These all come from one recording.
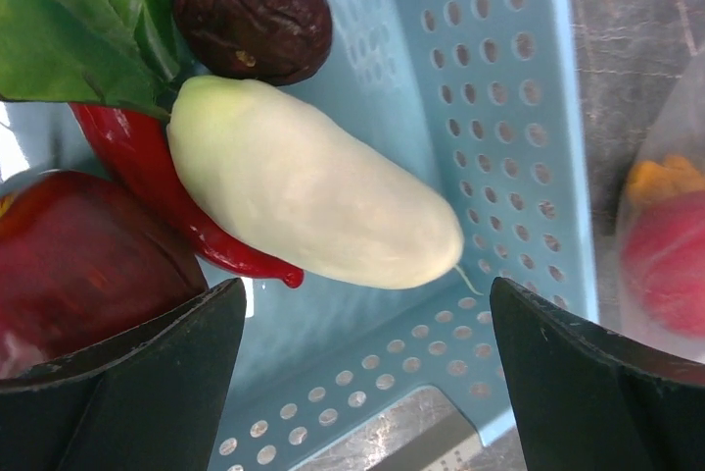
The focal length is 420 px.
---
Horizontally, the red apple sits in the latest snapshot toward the right.
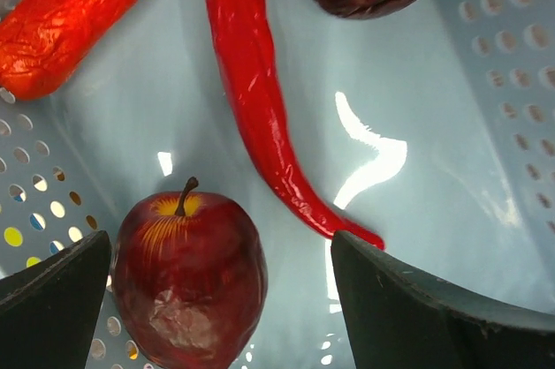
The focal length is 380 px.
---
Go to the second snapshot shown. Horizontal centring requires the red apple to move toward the right.
